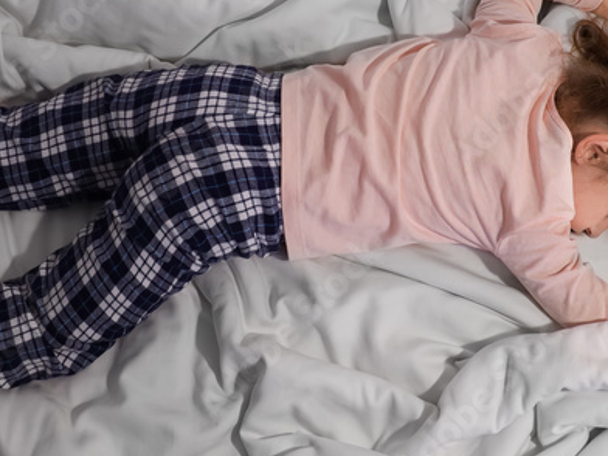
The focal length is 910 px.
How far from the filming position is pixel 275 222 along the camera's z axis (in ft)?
3.74

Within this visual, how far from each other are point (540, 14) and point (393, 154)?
1.22 ft

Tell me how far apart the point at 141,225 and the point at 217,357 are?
194 mm

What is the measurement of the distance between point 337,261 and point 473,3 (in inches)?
16.4

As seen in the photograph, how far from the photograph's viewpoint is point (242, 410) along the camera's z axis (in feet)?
3.69

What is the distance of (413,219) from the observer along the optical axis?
1138mm

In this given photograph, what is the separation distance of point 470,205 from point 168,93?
40cm

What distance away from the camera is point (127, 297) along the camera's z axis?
3.58 feet

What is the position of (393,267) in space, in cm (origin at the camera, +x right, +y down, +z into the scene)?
(12, 5, 118)

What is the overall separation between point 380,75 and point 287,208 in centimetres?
21

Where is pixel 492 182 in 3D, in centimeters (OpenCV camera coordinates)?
(23, -6, 111)

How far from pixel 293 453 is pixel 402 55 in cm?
51

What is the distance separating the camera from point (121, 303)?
1094 millimetres

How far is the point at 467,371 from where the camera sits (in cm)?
109

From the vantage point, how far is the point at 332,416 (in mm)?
1112

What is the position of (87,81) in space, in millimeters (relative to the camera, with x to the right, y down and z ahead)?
(-290, -199, 1237)

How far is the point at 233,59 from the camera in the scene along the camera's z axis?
4.15ft

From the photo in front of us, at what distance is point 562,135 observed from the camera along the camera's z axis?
1.10 meters
